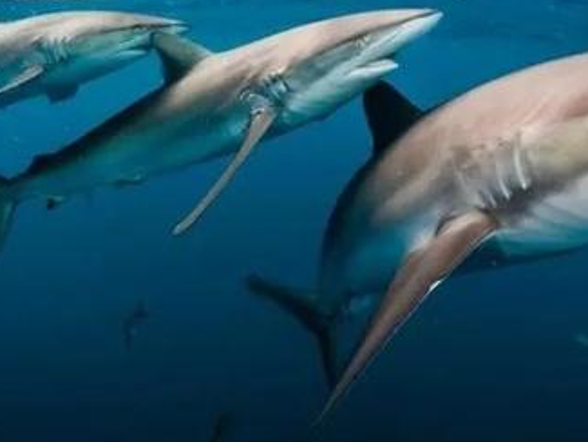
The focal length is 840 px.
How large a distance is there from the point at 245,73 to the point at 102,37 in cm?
248

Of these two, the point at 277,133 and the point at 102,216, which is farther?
the point at 102,216

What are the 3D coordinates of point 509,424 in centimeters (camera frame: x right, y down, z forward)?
(438, 414, 1713)

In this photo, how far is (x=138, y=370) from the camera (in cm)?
2145

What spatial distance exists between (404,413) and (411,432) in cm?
105

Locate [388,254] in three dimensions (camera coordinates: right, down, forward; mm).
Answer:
(497, 176, 4436)

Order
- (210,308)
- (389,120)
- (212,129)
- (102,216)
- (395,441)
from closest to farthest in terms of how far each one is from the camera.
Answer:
(389,120), (212,129), (395,441), (210,308), (102,216)

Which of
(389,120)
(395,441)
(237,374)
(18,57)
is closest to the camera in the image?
(389,120)

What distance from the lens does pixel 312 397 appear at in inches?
728

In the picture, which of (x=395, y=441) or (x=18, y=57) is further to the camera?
(x=395, y=441)

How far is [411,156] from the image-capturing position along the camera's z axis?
4.15 metres

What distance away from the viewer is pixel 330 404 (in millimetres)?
2942

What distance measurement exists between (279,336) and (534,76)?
67.1 ft

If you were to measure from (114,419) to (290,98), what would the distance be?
1364cm

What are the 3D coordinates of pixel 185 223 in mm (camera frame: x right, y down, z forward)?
(-573, 13, 4515)

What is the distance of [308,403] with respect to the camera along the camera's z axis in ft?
59.2

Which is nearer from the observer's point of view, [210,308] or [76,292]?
[210,308]

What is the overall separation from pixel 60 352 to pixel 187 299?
213 inches

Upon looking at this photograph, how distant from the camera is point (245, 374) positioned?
20492mm

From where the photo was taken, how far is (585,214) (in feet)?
11.3

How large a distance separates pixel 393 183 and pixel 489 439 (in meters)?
13.1

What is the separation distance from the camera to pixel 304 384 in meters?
19.4

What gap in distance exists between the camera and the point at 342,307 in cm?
530
